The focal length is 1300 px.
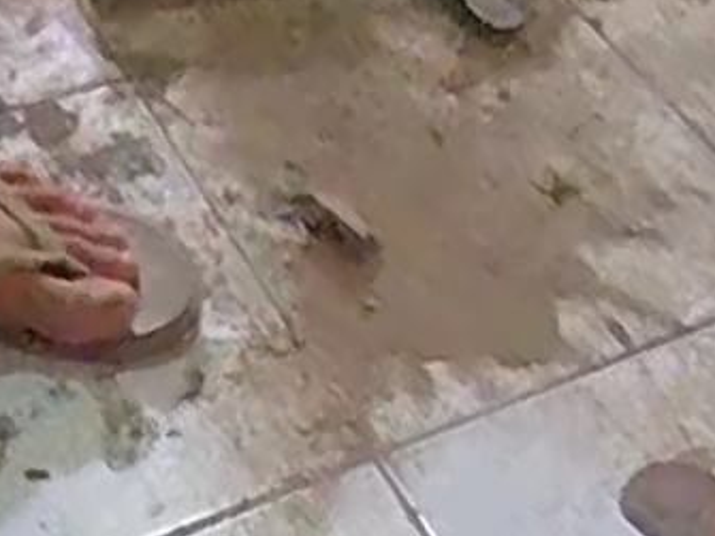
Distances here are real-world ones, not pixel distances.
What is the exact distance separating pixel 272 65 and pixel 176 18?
0.215 ft

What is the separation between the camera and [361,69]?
820mm

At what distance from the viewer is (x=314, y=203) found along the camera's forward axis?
724 mm

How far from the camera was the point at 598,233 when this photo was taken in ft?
2.438

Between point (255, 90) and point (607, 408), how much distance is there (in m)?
0.290

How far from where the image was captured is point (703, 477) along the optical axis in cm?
64.1

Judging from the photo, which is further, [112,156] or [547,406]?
[112,156]

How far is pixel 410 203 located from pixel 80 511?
26.4 cm

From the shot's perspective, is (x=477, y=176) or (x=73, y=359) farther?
(x=477, y=176)

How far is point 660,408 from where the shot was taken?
663 millimetres

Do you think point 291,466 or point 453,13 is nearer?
point 291,466

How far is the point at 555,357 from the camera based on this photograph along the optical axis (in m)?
0.679

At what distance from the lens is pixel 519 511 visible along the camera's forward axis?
24.30 inches

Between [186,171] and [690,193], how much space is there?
0.957 ft

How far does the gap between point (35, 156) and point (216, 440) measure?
0.703ft

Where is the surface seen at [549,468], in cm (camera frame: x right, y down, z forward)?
(9.4, 9.8, 63.6)

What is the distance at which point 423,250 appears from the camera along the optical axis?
28.10 inches

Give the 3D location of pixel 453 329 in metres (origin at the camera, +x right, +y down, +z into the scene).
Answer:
(0.050, 0.033, 0.683)

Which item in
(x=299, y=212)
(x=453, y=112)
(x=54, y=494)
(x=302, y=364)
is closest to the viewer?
(x=54, y=494)

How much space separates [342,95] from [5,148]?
0.677 feet

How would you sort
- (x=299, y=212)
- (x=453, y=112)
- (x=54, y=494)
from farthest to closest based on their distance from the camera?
(x=453, y=112), (x=299, y=212), (x=54, y=494)

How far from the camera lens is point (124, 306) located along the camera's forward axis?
62.6 cm

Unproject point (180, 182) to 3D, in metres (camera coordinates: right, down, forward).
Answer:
(-0.100, -0.048, 0.732)
